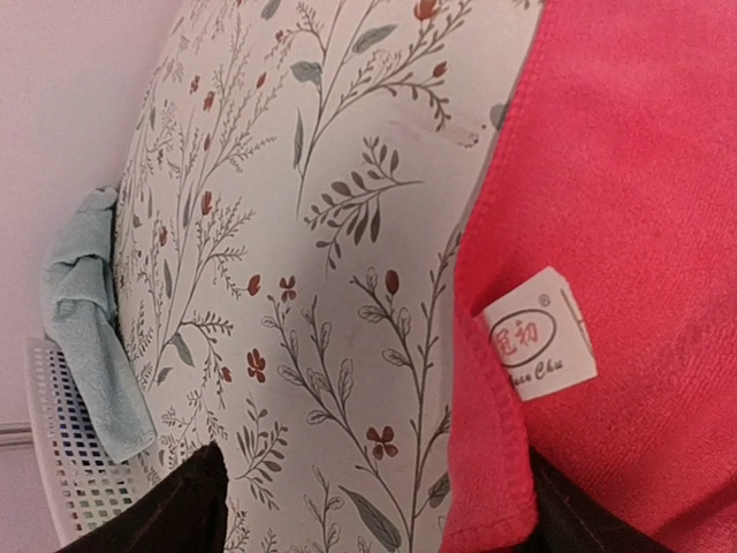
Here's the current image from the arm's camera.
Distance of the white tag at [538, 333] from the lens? About 9.6 cm.
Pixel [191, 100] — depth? About 25.3 cm.
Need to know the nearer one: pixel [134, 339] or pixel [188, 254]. Pixel [188, 254].
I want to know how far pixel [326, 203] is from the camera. About 15.4 cm.
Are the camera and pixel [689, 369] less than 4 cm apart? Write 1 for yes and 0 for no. 0
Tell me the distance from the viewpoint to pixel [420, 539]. About 11.9 cm.
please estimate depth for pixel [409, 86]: About 12.9 cm.
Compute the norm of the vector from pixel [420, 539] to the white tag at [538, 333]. About 8.8 cm.
